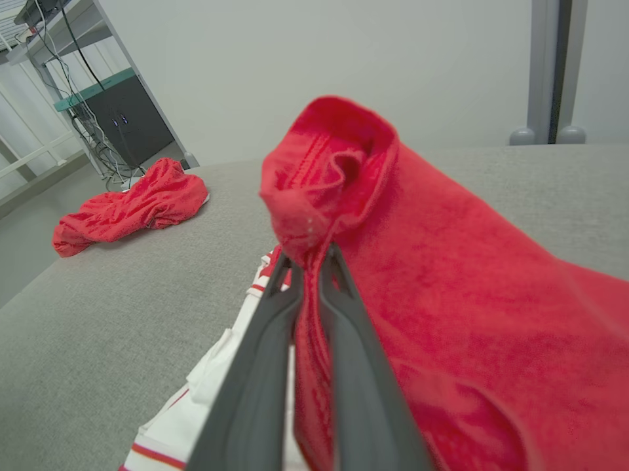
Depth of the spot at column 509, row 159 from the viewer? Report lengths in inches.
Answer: 11.5
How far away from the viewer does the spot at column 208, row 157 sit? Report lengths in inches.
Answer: 41.0
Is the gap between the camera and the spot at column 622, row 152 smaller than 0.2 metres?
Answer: no
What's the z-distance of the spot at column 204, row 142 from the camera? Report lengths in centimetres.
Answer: 99.9
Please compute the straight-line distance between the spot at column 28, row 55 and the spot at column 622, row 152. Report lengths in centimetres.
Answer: 232.2
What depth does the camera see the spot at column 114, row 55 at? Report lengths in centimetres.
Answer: 242.9
